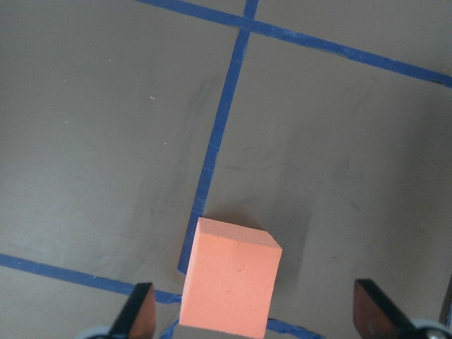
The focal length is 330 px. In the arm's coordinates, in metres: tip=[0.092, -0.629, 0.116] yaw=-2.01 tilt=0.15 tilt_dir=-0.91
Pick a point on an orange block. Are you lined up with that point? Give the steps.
Orange block: pixel (234, 258)
Going straight down, the gripper lands at: (240, 259)
Error right in the picture ≈ -0.004 m
Error up in the picture ≈ 0.001 m
Picture right, in the arm's axes = (cos(yaw), sin(yaw)) = (cos(-2.01), sin(-2.01)) = (-0.425, -0.905)
Picture up, in the arm's axes = (-sin(yaw), cos(yaw)) = (0.905, -0.425)
Move = error right × picture right + error up × picture up = -0.004 × (-0.425, -0.905) + 0.001 × (0.905, -0.425) = (0.003, 0.003) m
Target = tip + move = (0.092, -0.629) + (0.003, 0.003) = (0.095, -0.626) m
Distance to move = √(0.003² + 0.003²) = 0.004 m
Lined up (within 0.02 m)? 0.004 < 0.02, so yes
